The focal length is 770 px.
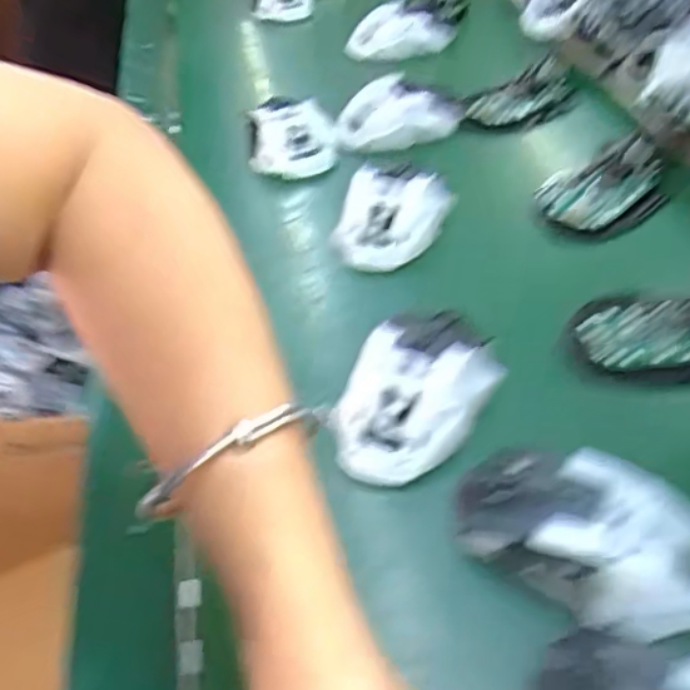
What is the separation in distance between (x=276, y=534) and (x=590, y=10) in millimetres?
679

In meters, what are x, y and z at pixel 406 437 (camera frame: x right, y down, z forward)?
(0.031, 0.046, 0.387)

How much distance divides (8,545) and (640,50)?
2.761 feet

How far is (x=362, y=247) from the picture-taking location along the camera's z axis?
1.693 feet

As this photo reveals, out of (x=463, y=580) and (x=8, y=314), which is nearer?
(x=463, y=580)

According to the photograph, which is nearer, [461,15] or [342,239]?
[342,239]

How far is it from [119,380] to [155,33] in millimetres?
804

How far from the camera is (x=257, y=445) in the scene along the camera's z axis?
237 mm

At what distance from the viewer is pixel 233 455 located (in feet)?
0.766

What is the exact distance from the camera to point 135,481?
382mm

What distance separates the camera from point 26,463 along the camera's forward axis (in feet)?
2.899

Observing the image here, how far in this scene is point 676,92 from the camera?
0.581 meters

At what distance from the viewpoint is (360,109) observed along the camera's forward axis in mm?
632

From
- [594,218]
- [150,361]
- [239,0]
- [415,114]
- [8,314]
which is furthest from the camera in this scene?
[239,0]

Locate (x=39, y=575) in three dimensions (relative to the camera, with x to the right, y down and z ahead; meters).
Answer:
(-0.416, 0.313, 1.068)

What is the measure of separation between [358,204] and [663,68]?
30.6 centimetres

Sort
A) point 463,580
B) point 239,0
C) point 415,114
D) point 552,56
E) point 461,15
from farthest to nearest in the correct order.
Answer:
point 239,0
point 461,15
point 552,56
point 415,114
point 463,580

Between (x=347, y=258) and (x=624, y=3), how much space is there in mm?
427

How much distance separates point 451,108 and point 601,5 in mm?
218

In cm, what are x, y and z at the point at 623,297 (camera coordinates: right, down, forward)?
(16.5, -2.8, 45.5)

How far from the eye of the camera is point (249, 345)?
25.7cm

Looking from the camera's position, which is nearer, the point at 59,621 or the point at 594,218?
the point at 594,218

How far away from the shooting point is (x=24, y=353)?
3.134ft
